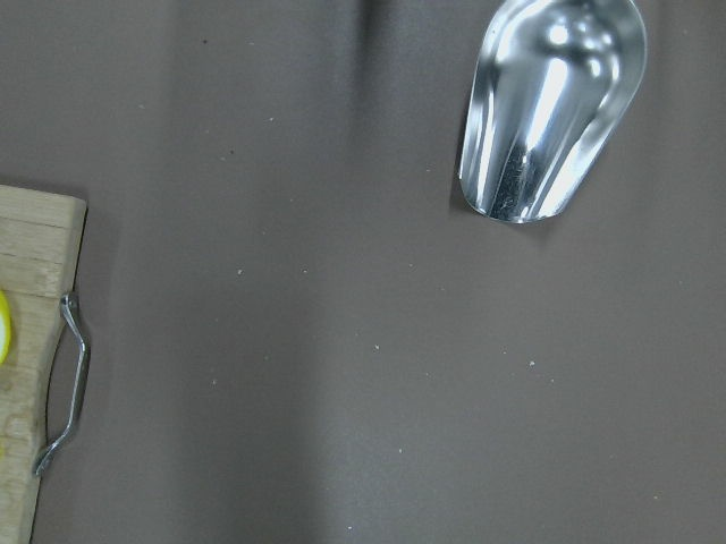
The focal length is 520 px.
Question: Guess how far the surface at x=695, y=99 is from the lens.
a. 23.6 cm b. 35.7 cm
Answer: b

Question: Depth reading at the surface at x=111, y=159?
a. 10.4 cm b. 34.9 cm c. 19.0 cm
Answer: b

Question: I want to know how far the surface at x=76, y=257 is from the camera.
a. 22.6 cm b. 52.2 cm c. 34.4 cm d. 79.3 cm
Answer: c

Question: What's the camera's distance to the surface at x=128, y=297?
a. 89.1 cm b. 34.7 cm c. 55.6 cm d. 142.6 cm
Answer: b

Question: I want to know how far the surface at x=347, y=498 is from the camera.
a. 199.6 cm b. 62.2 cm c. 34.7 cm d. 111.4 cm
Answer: c

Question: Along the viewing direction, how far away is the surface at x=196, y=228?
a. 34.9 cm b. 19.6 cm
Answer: a

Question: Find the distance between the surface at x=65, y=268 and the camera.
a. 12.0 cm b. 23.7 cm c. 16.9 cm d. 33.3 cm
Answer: d

